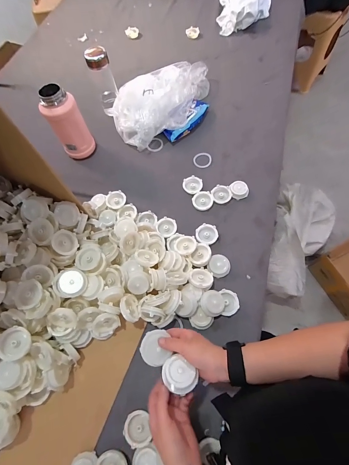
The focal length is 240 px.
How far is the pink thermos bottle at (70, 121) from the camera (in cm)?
71.6
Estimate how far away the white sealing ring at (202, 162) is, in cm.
76.7
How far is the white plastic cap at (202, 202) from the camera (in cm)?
69.0
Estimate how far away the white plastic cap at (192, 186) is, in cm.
72.0
